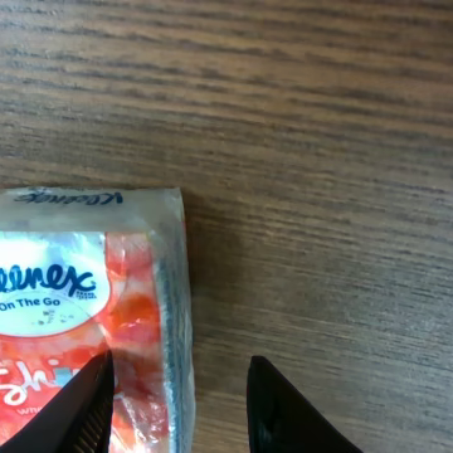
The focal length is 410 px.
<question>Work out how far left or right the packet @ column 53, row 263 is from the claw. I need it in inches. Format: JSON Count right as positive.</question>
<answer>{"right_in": -1.0}</answer>
